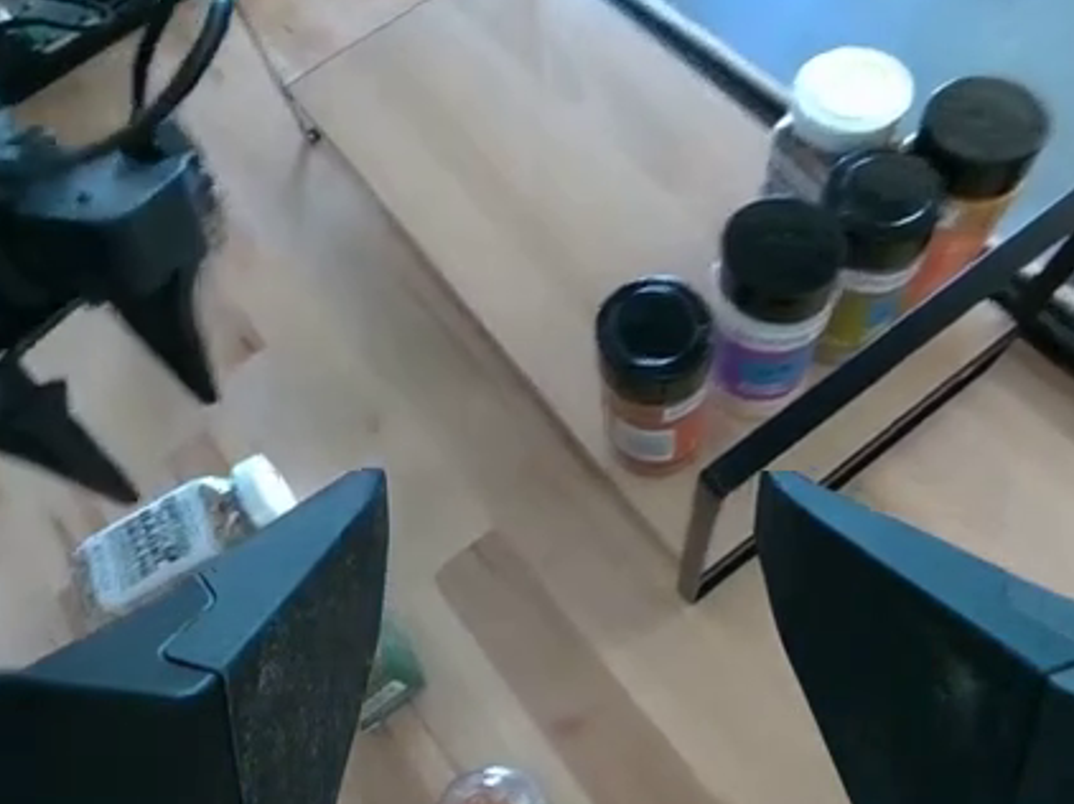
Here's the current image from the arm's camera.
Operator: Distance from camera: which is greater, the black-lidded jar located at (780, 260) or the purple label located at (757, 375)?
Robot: purple label
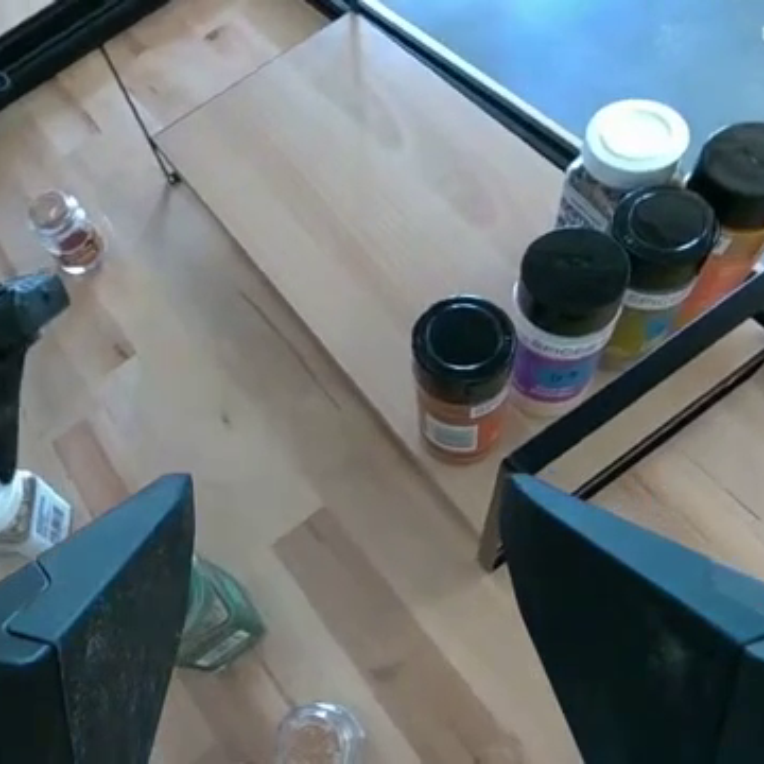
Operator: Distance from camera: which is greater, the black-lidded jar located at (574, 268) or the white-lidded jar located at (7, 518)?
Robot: white-lidded jar
